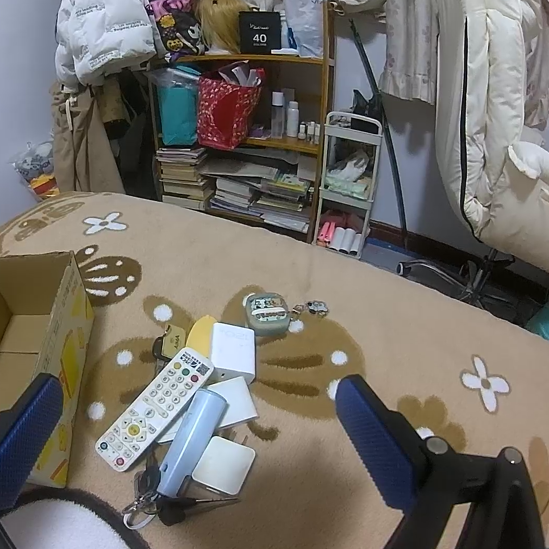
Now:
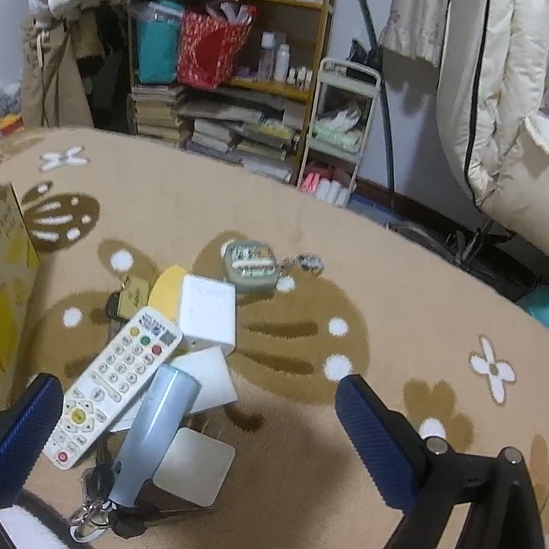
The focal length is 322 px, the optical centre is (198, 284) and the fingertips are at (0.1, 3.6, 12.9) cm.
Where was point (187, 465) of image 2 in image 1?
[218, 464]
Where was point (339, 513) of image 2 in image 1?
[344, 505]
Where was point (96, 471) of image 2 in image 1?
[145, 473]
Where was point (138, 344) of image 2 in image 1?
[180, 375]
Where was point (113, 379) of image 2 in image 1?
[161, 401]
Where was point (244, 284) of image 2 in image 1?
[261, 328]
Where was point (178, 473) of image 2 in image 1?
[211, 470]
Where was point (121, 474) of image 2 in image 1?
[167, 472]
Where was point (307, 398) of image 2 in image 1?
[313, 414]
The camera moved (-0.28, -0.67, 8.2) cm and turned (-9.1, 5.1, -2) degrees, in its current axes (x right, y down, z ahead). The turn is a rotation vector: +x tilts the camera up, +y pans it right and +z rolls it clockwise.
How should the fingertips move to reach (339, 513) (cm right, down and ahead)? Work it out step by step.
Same point in image 1: (344, 505)
Lens distortion: large, but it mostly cancels out here
Without the rotation = (344, 505) rotated by (9.1, -5.1, 2) degrees = (294, 435)
Parallax in y = 435 - 513 = -78 px
Pixels from centre = 435 - 284 = 151 px
Depth = (focal length * move down - pixels from centre * move ahead) / parallax = (322 * (-0.67) - 151 * 8.2) / (-78) = (-215.74 - 1238.2) / (-78) = -1453.94 / (-78) = 18.6 cm
Right of the camera: about 10.9 cm
Down from the camera: about 17.9 cm
Offset = (right, down, depth) - fingertips = (10.9, 17.9, 18.6) - (0.1, 3.6, 12.9) = (10.8, 14.3, 5.7) cm
Between the fingers? no
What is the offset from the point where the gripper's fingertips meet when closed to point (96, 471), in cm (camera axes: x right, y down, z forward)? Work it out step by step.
Same point in image 1: (145, 473)
Lens distortion: large, but it mostly cancels out here
Without the rotation = (145, 473) rotated by (9.1, -5.1, 2) degrees = (115, 410)
Parallax in y = 410 - 471 = -61 px
Pixels from centre = 410 - 284 = 126 px
Depth = (focal length * move down - pixels from centre * move ahead) / parallax = (322 * (-0.67) - 126 * 8.2) / (-61) = (-215.74 - 1033.2) / (-61) = -1248.94 / (-61) = 20.5 cm
Right of the camera: about -7.8 cm
Down from the camera: about 14.2 cm
Offset = (right, down, depth) - fingertips = (-7.8, 14.2, 20.5) - (0.1, 3.6, 12.9) = (-7.9, 10.6, 7.6) cm
Between the fingers? no
